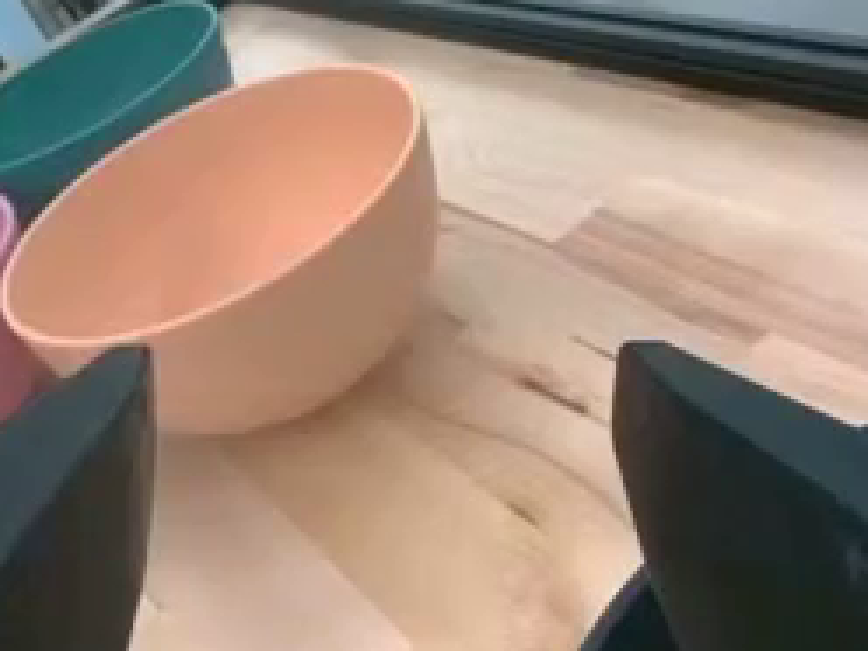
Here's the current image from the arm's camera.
7 cm of clearance, enough for the orange bowl? (Y/N)
=> N
Report the depth value at the orange bowl.
=> 43.9 cm
